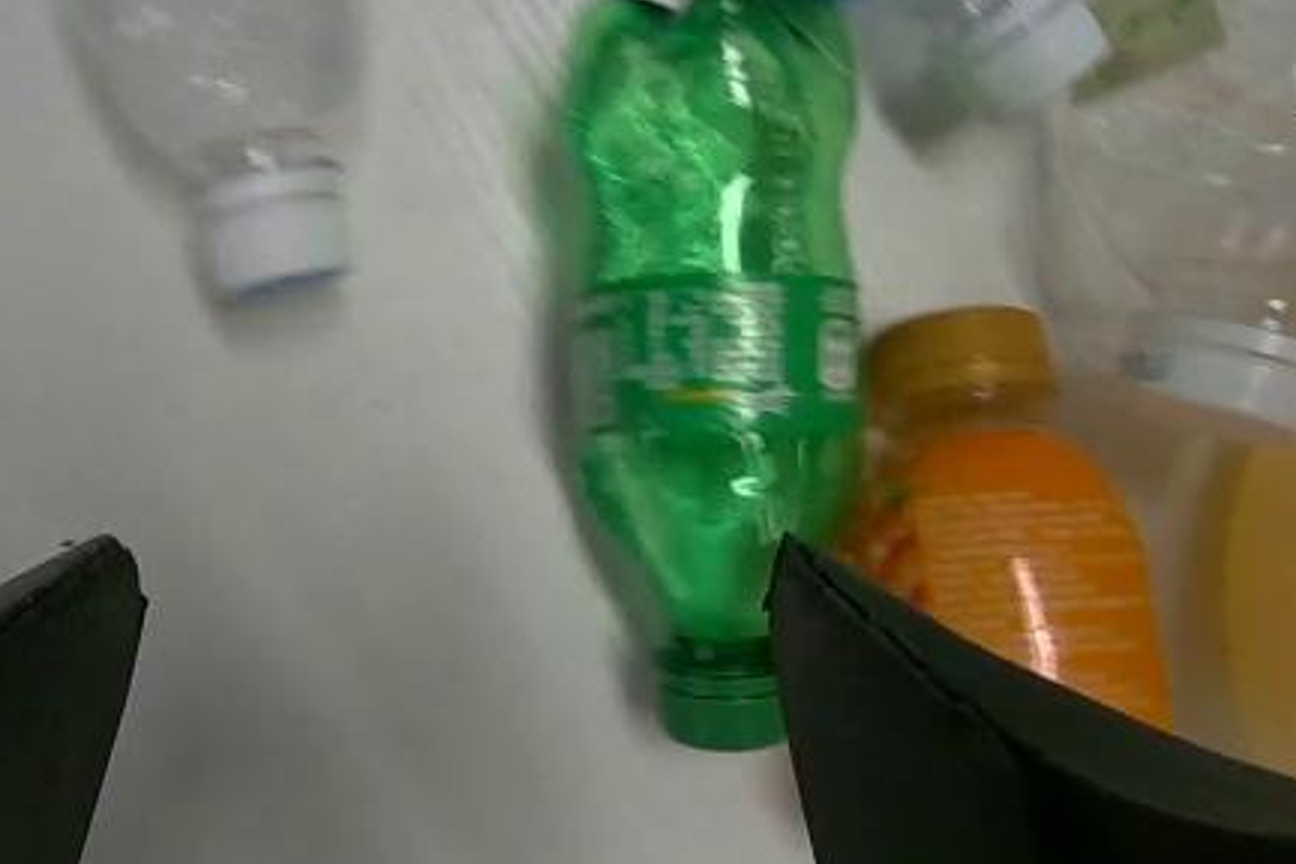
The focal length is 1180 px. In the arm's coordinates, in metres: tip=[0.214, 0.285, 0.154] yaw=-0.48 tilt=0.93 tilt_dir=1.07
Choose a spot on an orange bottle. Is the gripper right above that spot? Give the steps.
Orange bottle: pixel (991, 523)
Going straight down, the gripper lands at: (459, 532)
Error right in the picture ≈ 0.105 m
Error up in the picture ≈ 0.004 m
Picture right, in the arm's axes = (cos(yaw), sin(yaw)) = (cos(-0.48), sin(-0.48)) = (0.887, -0.462)
Picture up, in the arm's axes = (-sin(yaw), cos(yaw)) = (0.462, 0.887)
Move = error right * picture right + error up * picture up = 0.105 * (0.887, -0.462) + 0.004 * (0.462, 0.887) = (0.095, -0.045) m
Target = tip + move = (0.214, 0.285) + (0.095, -0.045) = (0.309, 0.240) m
Distance to move = sqrt(0.095^2 + (-0.045)^2) = 0.105 m
Lined up (within 0.02 m)? 0.105 >= 0.02, so no
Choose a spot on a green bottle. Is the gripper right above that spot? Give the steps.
Green bottle: pixel (712, 112)
Going straight down, the gripper lands at: (459, 532)
Error right in the picture ≈ 0.051 m
Error up in the picture ≈ 0.086 m
Picture right, in the arm's axes = (cos(yaw), sin(yaw)) = (cos(-0.48), sin(-0.48)) = (0.887, -0.462)
Picture up, in the arm's axes = (-sin(yaw), cos(yaw)) = (0.462, 0.887)
Move = error right * picture right + error up * picture up = 0.051 * (0.887, -0.462) + 0.086 * (0.462, 0.887) = (0.085, 0.053) m
Target = tip + move = (0.214, 0.285) + (0.085, 0.053) = (0.299, 0.338) m
Distance to move = sqrt(0.085^2 + 0.053^2) = 0.100 m
Lined up (within 0.02 m)? 0.100 >= 0.02, so no
